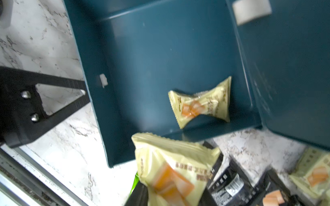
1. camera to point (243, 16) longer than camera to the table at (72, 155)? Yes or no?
No.
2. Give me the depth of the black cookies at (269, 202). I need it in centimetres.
Depth: 19.2 cm.
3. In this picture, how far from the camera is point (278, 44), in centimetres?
It's roughly 9.2 cm from the lens.
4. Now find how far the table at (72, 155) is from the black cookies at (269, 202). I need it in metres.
It comes to 0.301 m.
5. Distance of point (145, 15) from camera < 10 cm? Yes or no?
No.
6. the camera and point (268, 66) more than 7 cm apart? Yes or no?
Yes.
